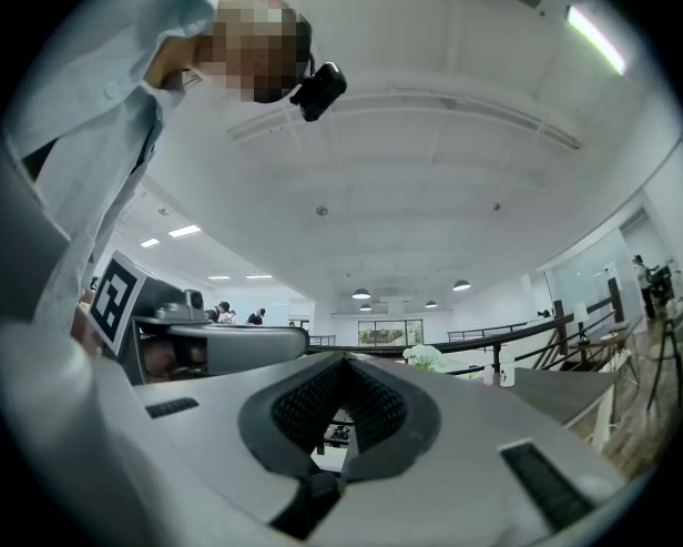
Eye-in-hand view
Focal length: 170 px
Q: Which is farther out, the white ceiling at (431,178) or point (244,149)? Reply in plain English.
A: Measured from the camera, the farther of the white ceiling at (431,178) and point (244,149) is the white ceiling at (431,178).
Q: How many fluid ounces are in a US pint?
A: 16 US fluid ounces
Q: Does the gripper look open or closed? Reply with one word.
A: Closed
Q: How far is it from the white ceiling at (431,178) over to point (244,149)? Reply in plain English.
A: The segment joining the white ceiling at (431,178) and point (244,149) has a length of 3.17 meters.
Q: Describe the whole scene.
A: A fisheye camera looks past a pale gripper with dark, textured fingers into a large white room with hanging lamps and strip lights. A person in a light blue shirt leans in at the upper left, with a dark device on their head, and a black-and-white square marker is below them. Further back there are dark railings, a pale green-white frilly object, a window and several other people.
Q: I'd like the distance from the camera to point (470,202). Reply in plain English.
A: In this image, the depth of point (470,202) is roughly 2.90 meters.
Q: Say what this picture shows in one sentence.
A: It shows a wide-angle view from a gripper in a bright white indoor space, with a person in a light blue shirt close by and railings and other people in the background.
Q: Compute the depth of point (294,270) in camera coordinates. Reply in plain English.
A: Point (294,270) appears at a camera distance of 4.03 meters.
